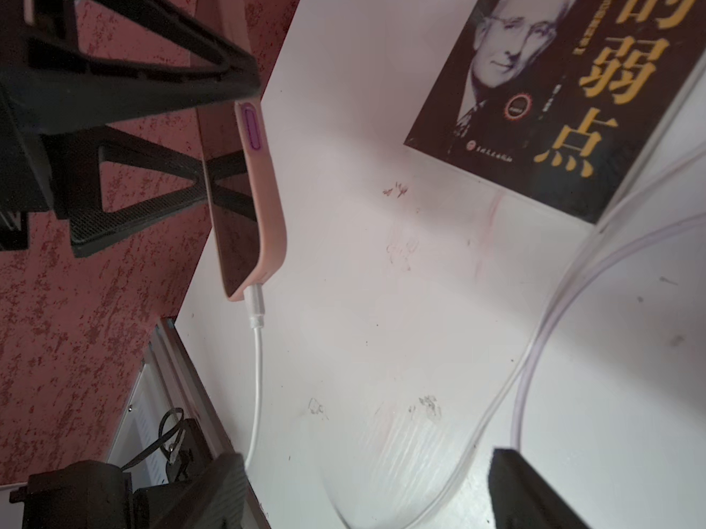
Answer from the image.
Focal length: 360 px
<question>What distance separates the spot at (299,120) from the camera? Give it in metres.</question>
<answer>0.417 metres.</answer>
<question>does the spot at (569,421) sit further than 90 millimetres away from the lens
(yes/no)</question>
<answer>Yes</answer>
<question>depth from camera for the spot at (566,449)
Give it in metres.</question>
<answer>That's 0.171 metres.</answer>
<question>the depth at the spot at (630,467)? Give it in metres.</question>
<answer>The camera is 0.154 metres from the spot at (630,467).</answer>
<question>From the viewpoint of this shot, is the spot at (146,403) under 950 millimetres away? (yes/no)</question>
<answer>Yes</answer>
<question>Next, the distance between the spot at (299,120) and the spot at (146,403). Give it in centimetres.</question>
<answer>roughly 44.6 centimetres</answer>
